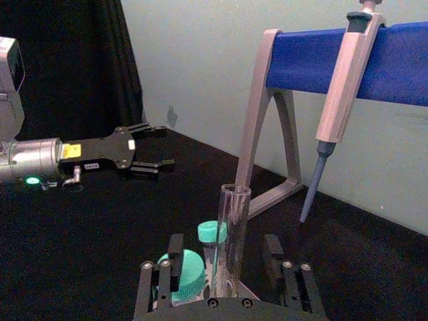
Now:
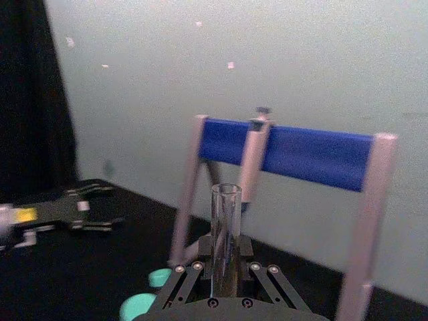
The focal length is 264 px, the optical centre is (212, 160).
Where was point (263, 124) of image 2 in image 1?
[368, 19]
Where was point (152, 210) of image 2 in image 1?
[214, 159]
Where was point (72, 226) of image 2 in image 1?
[118, 165]
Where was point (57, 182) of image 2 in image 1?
hidden
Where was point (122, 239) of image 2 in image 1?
[178, 186]
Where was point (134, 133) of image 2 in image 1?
[195, 73]
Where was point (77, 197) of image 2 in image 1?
[125, 135]
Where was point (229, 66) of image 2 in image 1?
out of view
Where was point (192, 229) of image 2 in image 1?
[255, 180]
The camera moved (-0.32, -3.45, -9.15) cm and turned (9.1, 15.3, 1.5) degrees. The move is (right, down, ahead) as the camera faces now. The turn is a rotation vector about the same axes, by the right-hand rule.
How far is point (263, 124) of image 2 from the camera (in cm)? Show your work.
In image 1: (368, 19)
Lens distortion: small
With the camera's turn undone = (368, 19) rotated by (-9.1, -15.3, -1.5) degrees = (275, 78)
Disparity in y = 78 - 124 = -46 px
Pixels from centre = 78 - 160 = -82 px
Depth = (focal length · move down - pixels from centre · move ahead) / disparity = (264 · (-3.45) - (-82) · (-9.15)) / (-46) = (-910.8 - 750.3) / (-46) = -1661.1 / (-46) = 36.1 cm
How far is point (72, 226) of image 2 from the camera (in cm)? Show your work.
In image 1: (118, 165)
Lens distortion: small
With the camera's turn undone = (118, 165) rotated by (-9.1, -15.3, -1.5) degrees = (26, 216)
Disparity in x = 26 - 72 = -46 px
Pixels from centre = 26 - 212 = -186 px
Depth = (focal length · move right - pixels from centre · move ahead) / disparity = (264 · (-0.32) - (-186) · (-9.15)) / (-46) = (-84.48 - 1701.9) / (-46) = -1786.38 / (-46) = 38.8 cm
